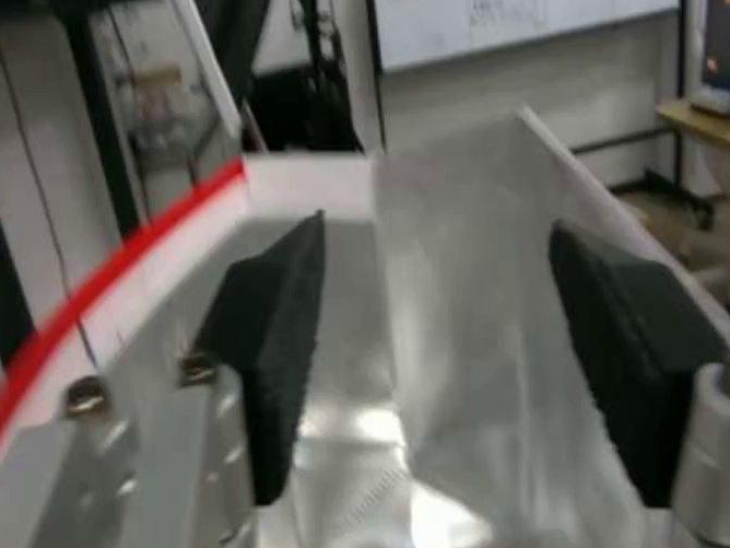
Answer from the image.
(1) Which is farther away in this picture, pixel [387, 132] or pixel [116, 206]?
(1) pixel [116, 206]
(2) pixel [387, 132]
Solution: 2
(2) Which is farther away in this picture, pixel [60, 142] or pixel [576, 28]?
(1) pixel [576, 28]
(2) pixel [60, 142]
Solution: 1
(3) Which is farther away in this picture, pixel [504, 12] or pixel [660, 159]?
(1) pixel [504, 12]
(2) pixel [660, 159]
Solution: 2
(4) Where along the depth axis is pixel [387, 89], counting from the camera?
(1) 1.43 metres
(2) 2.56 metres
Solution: 2
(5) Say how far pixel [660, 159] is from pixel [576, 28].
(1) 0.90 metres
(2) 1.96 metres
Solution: 1
